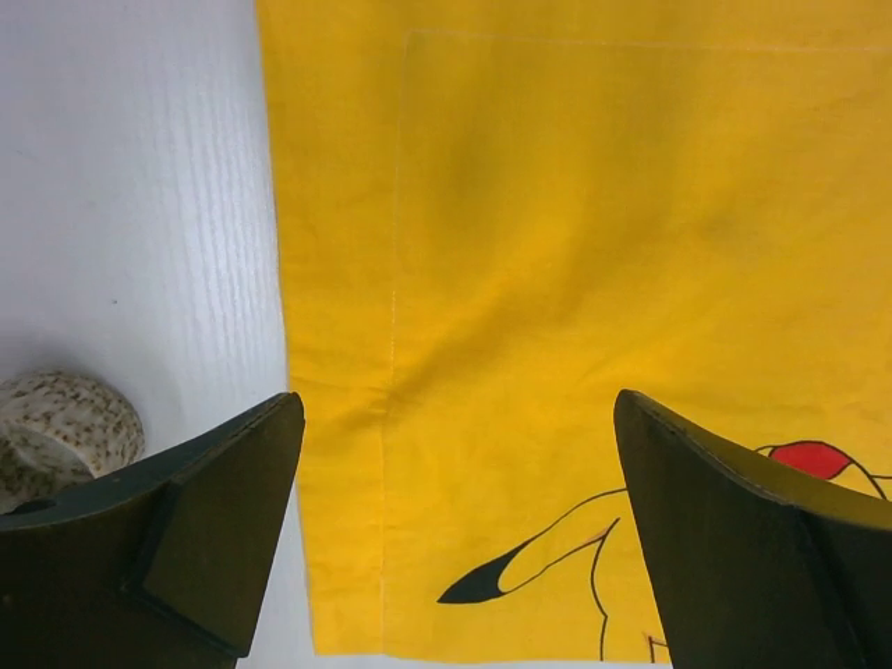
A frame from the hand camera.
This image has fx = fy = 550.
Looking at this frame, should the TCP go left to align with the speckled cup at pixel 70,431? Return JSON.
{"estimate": true}

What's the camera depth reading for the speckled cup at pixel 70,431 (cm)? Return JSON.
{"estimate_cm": 22.2}

